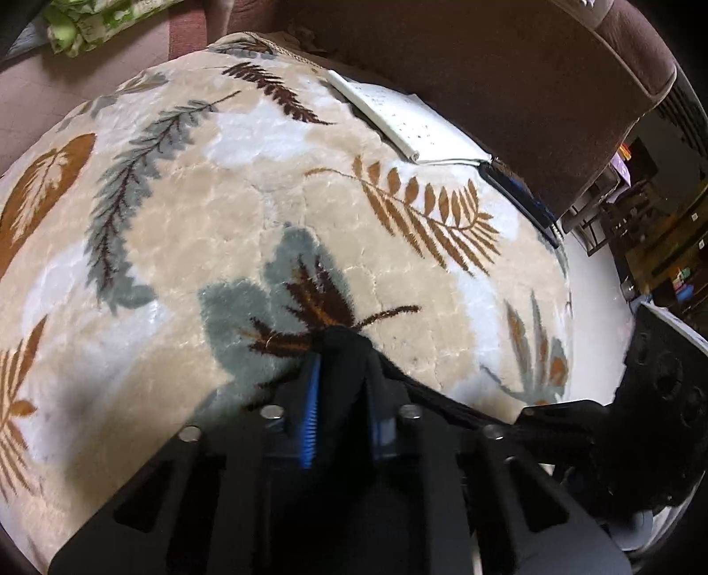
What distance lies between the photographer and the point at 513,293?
0.202m

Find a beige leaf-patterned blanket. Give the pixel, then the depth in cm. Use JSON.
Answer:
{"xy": [221, 212], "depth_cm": 14.9}

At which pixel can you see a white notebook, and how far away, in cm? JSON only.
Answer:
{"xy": [398, 119], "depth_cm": 28.4}

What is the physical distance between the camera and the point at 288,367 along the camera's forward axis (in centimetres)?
12.7

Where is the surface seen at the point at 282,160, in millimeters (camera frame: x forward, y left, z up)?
(174, 41, 90)

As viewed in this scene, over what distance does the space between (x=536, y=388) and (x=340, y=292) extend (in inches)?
6.90

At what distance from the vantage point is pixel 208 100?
0.657 ft

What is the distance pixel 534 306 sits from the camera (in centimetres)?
20.7

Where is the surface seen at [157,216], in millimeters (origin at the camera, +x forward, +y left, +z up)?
(136, 112, 44)

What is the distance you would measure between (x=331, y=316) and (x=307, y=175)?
0.097 meters

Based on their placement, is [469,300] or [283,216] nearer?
[283,216]

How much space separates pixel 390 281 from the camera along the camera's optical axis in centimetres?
16.3

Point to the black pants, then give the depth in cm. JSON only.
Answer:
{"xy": [343, 358], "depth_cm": 11.6}

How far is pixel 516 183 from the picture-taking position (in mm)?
333

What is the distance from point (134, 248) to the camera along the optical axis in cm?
12.4

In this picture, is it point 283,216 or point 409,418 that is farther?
point 283,216

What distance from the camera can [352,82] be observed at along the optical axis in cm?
31.5

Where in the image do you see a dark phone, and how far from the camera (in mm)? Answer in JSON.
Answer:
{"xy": [517, 194], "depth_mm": 307}

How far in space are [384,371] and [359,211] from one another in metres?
0.103

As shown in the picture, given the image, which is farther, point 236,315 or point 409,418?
point 236,315

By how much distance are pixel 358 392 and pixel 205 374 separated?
0.232 feet

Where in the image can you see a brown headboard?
(487, 57)
